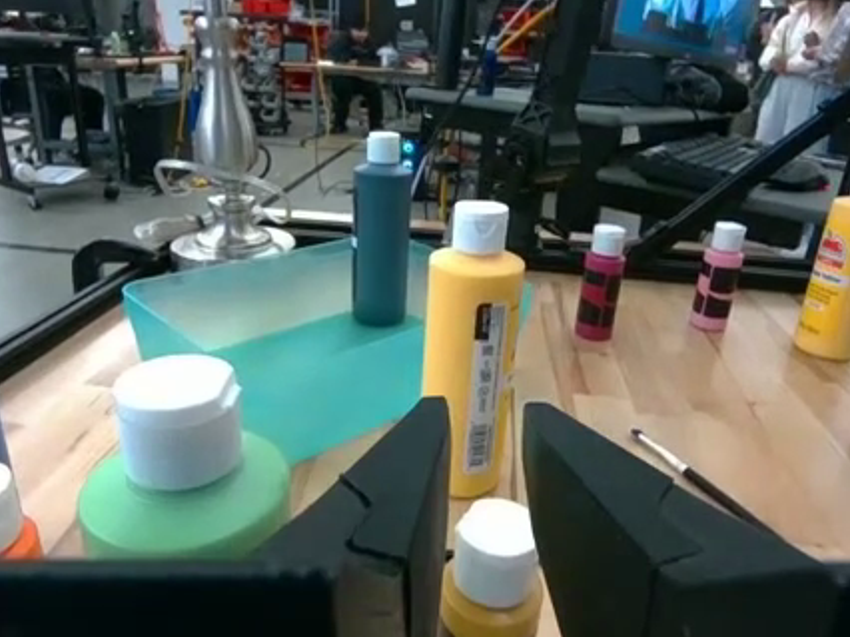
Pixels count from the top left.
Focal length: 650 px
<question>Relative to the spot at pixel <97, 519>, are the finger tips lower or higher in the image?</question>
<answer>higher</answer>
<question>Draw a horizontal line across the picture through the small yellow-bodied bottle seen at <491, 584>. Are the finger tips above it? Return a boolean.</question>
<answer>true</answer>
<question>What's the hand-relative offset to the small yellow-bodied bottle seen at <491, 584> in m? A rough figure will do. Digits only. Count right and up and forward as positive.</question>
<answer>[+0.01, -0.08, +0.06]</answer>
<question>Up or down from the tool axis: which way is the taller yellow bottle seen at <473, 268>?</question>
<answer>down</answer>
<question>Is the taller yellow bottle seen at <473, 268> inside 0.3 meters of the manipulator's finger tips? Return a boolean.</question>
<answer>true</answer>
